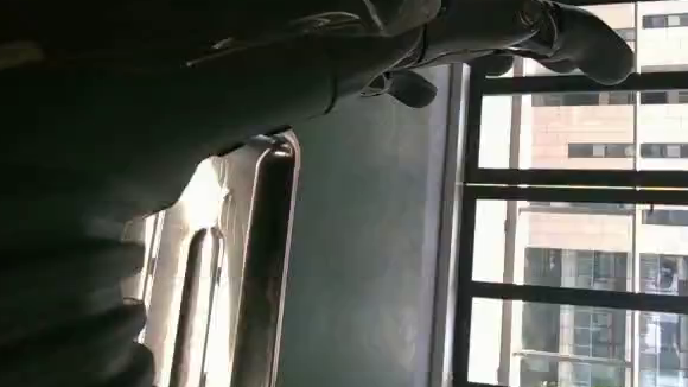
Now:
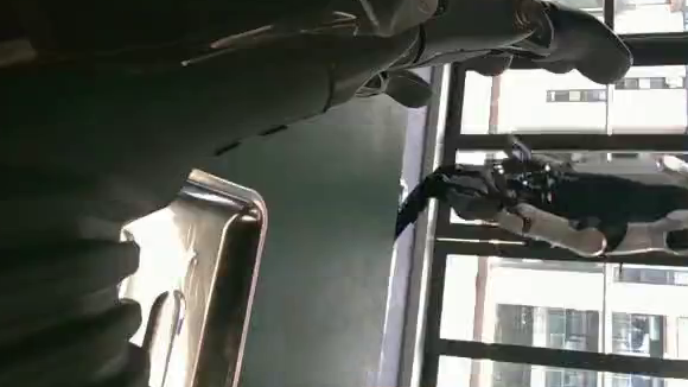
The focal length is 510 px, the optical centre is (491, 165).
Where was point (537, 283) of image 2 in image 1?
[566, 226]
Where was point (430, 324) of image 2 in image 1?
[461, 267]
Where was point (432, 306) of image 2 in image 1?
[463, 250]
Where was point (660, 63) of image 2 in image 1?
out of view
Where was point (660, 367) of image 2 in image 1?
out of view
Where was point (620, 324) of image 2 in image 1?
[649, 265]
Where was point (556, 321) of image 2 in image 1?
[585, 262]
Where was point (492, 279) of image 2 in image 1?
[521, 223]
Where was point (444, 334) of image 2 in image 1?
[475, 276]
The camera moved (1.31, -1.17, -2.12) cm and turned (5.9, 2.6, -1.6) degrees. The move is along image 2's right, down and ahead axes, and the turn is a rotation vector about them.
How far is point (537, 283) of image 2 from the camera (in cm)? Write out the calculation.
Match in image 1: (566, 226)
Lens distortion: small
Without the rotation = (566, 226) rotated by (-5.9, -2.6, 1.6) degrees = (541, 281)
Shift in x = 541 - 537 = 4 px, too small to triangulate
Estimated depth: about 204.0 cm
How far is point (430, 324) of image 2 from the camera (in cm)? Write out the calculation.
Match in image 1: (461, 267)
Lens distortion: small
Without the rotation = (461, 267) rotated by (-5.9, -2.6, 1.6) degrees = (433, 322)
Shift in x = 433 - 430 = 3 px, too small to triangulate
Estimated depth: about 207.2 cm
